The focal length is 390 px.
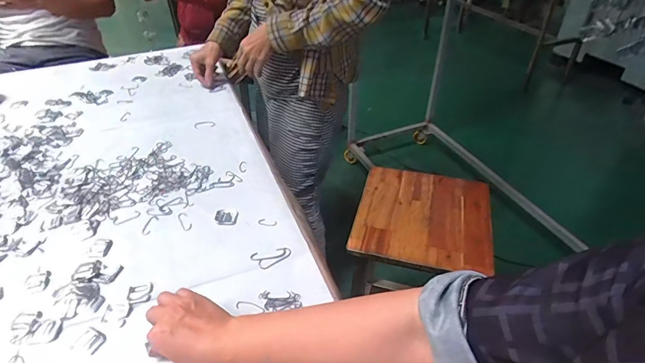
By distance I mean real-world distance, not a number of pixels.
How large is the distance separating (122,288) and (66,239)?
0.527 feet

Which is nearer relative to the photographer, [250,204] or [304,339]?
[304,339]

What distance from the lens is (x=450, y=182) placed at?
975mm

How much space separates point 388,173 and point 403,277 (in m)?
0.48

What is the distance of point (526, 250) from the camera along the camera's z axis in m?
1.51

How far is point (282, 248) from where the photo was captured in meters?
0.59

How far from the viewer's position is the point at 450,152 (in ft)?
6.60

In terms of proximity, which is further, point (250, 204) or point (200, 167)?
point (200, 167)

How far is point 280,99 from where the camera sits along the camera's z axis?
995 millimetres

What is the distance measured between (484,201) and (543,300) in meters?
0.68

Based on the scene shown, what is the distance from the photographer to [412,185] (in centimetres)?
96.7

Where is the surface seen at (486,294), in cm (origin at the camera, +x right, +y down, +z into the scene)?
(12.5, 8.6, 29.5)

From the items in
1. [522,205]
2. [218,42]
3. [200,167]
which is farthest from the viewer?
[522,205]

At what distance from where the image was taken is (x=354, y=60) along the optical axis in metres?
1.05

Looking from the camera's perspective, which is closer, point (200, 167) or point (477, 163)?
point (200, 167)

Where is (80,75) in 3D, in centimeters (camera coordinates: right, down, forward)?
(-68.7, -30.1, 109.6)

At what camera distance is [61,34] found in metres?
1.30

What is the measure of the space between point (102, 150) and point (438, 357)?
784 mm

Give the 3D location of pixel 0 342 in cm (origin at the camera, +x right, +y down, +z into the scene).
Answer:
(-40.6, 20.3, 48.7)

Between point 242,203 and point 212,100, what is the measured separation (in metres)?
0.41

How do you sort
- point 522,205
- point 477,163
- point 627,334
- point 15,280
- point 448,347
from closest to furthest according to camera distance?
point 627,334, point 448,347, point 15,280, point 522,205, point 477,163

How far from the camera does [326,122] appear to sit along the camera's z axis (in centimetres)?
103.9

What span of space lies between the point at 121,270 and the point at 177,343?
22.7 cm
